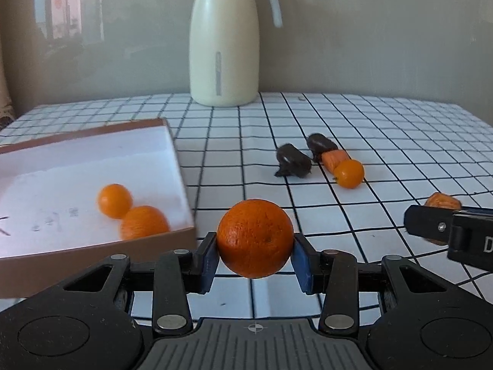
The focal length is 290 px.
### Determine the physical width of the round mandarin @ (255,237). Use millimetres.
38

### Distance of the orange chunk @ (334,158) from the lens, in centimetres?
31.5

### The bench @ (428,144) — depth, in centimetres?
41.4

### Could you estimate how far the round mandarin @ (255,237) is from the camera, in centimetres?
12.9

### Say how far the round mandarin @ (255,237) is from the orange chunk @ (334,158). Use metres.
0.211

